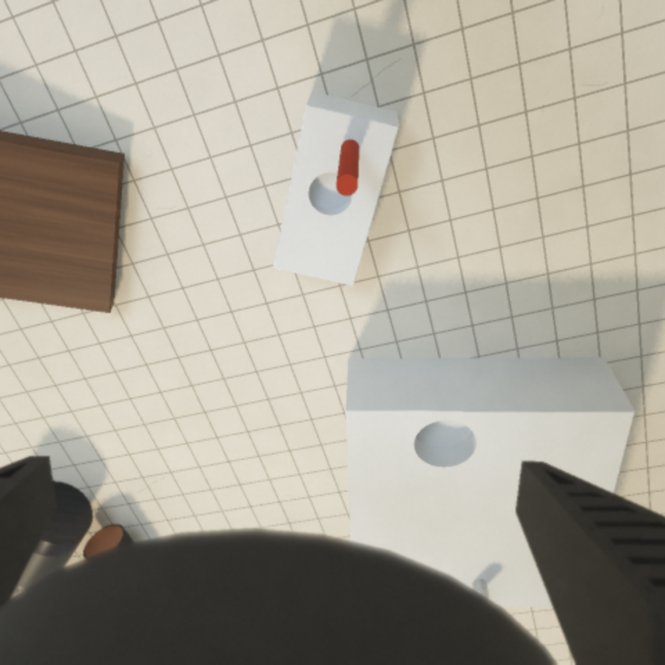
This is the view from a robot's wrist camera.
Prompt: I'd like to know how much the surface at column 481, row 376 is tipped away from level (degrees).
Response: 90 degrees

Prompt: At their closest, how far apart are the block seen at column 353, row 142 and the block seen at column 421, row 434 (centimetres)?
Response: 6.2 centimeters

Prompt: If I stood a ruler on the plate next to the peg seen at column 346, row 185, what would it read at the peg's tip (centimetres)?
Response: 5.1 centimeters

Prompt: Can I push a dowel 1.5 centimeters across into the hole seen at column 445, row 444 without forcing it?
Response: Yes

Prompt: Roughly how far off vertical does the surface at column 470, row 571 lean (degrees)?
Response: 90 degrees

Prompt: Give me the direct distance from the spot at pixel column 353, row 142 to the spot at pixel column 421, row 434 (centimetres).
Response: 16.7 centimeters

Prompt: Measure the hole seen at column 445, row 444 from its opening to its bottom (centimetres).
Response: 1.5 centimeters

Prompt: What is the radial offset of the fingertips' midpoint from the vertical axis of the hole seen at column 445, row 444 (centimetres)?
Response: 13.8 centimeters

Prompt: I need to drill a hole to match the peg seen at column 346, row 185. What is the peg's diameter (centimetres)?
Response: 0.8 centimeters

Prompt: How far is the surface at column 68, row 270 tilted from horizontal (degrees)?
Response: 9 degrees

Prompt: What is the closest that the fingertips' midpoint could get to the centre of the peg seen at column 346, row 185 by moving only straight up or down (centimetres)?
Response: 3.2 centimeters

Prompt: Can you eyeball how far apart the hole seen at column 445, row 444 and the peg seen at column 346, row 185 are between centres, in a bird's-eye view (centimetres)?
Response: 16.1 centimeters

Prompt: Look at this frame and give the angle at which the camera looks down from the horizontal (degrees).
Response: 59 degrees

